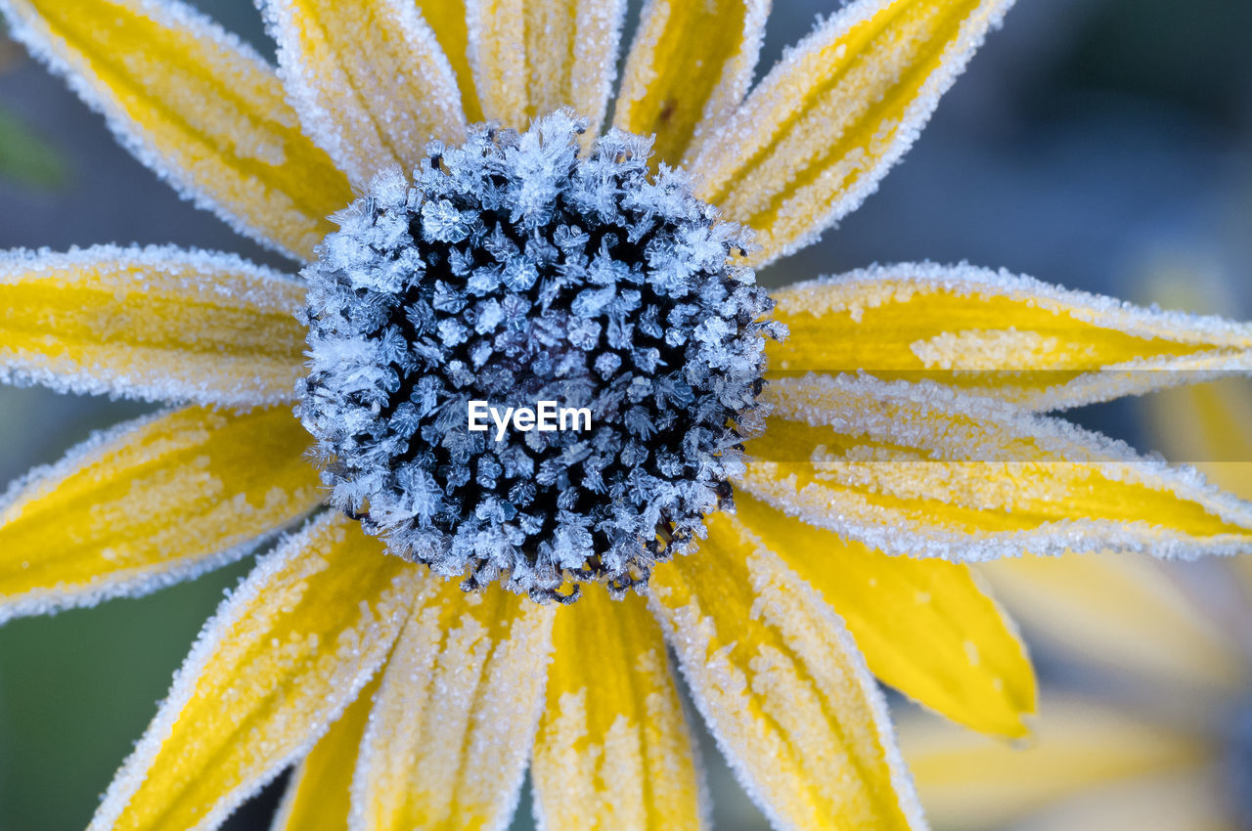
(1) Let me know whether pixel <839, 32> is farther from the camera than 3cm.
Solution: yep
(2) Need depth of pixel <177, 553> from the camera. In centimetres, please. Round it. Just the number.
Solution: 5
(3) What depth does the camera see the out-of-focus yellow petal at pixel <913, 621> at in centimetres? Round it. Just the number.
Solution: 6
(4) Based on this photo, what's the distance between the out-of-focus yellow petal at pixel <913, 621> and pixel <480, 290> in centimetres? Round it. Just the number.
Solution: 2
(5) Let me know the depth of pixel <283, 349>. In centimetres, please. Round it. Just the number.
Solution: 5
